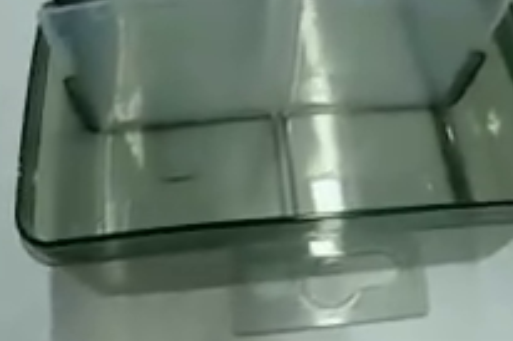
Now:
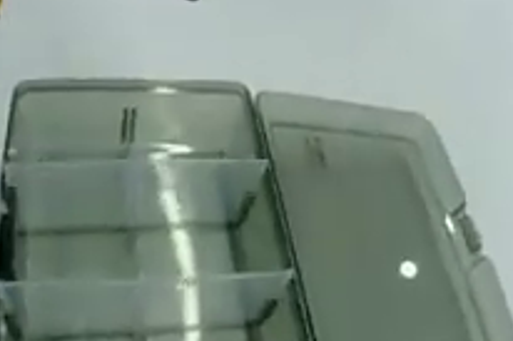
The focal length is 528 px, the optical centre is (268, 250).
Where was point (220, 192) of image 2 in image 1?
out of view
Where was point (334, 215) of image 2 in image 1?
out of view
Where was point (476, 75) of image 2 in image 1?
out of view
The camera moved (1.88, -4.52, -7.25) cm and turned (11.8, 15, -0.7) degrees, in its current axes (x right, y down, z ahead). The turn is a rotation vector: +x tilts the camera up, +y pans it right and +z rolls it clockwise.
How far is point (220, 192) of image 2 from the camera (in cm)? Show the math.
Match in image 1: out of view, so can't triangulate
Depth ≈ 24.1 cm
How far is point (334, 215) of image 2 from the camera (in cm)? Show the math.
Match in image 1: out of view, so can't triangulate
Depth ≈ 25.7 cm
